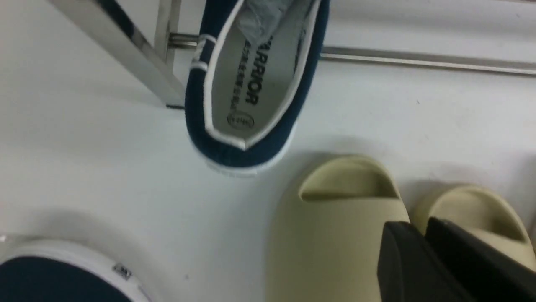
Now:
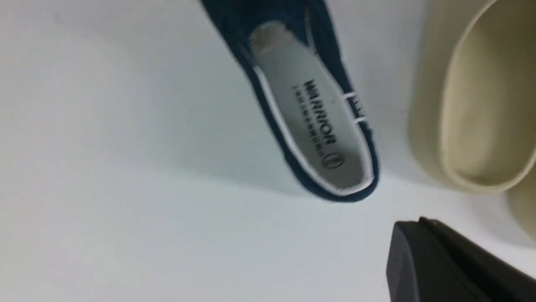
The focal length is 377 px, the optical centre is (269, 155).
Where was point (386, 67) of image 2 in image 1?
out of view
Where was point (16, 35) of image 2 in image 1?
out of view
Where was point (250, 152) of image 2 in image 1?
out of view
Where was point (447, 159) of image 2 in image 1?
out of view
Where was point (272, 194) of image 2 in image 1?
out of view
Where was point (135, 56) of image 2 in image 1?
out of view
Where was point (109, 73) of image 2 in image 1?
out of view
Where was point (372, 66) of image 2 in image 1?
out of view
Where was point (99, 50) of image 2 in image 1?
out of view
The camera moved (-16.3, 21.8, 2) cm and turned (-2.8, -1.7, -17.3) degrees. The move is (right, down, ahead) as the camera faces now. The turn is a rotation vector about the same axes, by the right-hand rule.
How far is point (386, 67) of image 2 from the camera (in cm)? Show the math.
Same point in image 1: out of view, so can't triangulate
Depth by eye ≈ 30.3 cm
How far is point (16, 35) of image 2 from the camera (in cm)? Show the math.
Same point in image 1: out of view, so can't triangulate
Depth by eye ≈ 29.6 cm
